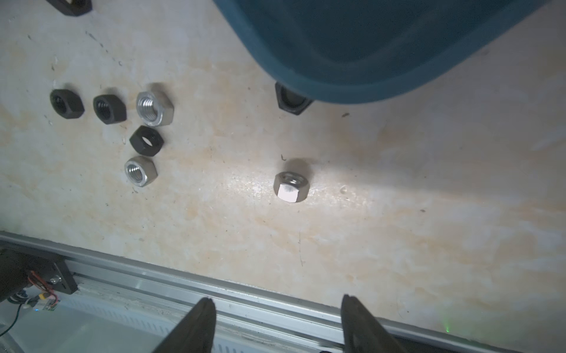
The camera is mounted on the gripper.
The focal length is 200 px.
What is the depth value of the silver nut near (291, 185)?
I'd say 5.7 in.

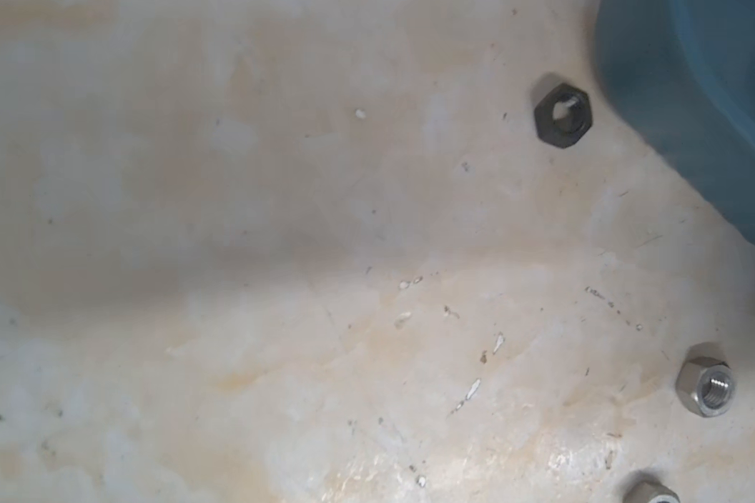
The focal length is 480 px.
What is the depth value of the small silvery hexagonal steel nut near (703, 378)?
I'd say 8.8 in.

